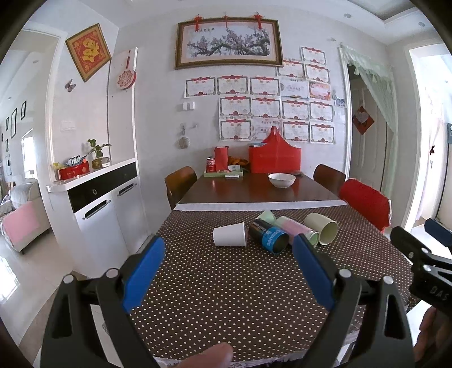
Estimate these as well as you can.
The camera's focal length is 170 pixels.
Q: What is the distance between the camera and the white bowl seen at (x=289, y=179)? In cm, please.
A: From where the picture was taken, the white bowl seen at (x=289, y=179) is about 104.2 centimetres away.
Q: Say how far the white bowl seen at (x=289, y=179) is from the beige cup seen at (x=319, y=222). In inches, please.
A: Going straight from the white bowl seen at (x=289, y=179) to the beige cup seen at (x=319, y=222) covers 24.2 inches.
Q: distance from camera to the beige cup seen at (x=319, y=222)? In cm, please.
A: The z-distance from the camera to the beige cup seen at (x=319, y=222) is 46.1 centimetres.
